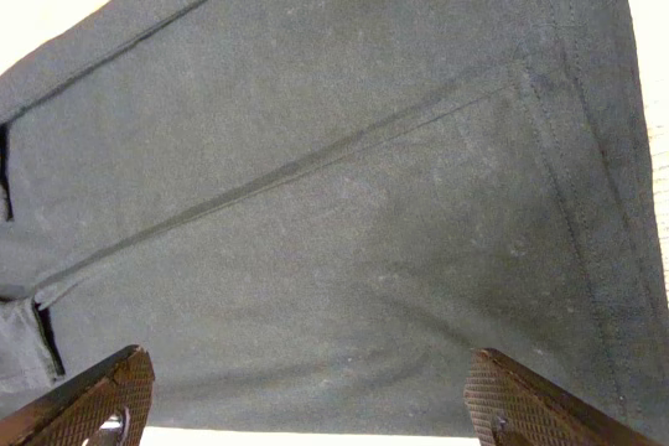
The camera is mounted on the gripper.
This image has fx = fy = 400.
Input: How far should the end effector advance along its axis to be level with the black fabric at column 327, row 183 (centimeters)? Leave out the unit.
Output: 13.1
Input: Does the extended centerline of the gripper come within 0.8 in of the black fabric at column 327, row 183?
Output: yes
